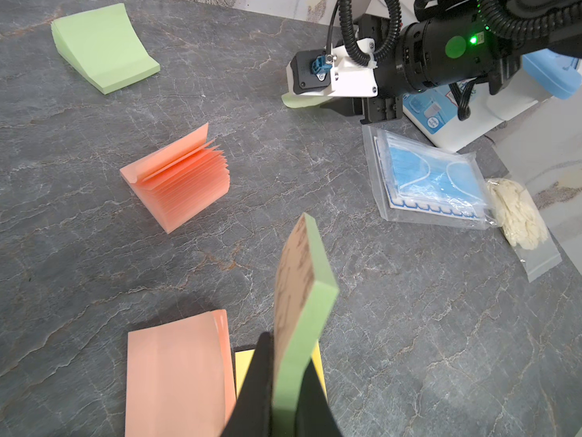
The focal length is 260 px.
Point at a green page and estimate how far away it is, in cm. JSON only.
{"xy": [98, 44], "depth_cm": 29.6}
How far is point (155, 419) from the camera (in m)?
0.18
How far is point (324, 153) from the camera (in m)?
0.38
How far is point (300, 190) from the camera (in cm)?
33.3
